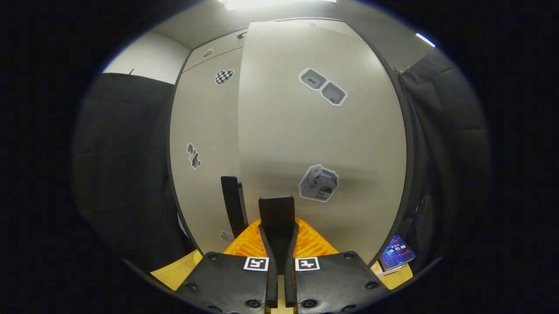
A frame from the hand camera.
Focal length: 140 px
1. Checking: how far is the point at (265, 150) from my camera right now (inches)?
5.8 in.
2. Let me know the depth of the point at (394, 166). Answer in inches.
It's about 4.6 in away.
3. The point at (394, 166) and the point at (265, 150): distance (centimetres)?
Around 14.4 cm.
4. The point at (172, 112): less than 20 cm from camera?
No
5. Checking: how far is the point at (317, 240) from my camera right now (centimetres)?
Close to 9.1 cm.
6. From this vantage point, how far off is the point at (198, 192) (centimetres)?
26.2 cm.
